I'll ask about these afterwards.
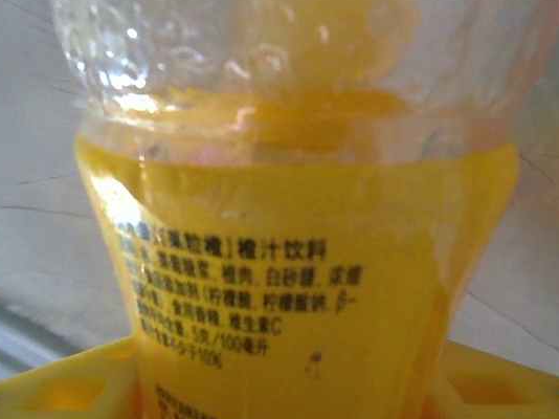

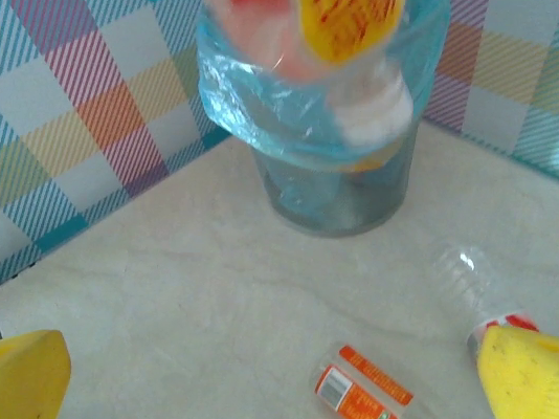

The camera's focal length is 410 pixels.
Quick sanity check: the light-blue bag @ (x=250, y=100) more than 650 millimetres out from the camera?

No.

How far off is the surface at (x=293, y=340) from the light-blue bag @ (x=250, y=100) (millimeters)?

Approx. 279 millimetres.

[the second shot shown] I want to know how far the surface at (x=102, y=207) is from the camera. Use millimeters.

Approx. 734 millimetres.

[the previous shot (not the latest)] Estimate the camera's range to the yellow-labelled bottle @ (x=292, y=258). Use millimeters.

Approx. 51 millimetres.

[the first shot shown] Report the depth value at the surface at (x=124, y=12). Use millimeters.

Approx. 100 millimetres.

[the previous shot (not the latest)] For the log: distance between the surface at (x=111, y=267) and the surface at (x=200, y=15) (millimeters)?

Approx. 82 millimetres.

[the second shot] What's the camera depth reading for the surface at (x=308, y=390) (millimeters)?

Approx. 449 millimetres.

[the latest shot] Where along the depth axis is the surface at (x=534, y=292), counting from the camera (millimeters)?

Approx. 480 millimetres.

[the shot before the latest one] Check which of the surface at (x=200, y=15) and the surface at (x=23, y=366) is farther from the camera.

The surface at (x=23, y=366).

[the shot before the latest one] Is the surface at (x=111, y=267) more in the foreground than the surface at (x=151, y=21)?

No.

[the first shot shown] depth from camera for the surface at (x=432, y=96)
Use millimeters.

Approx. 99 millimetres.

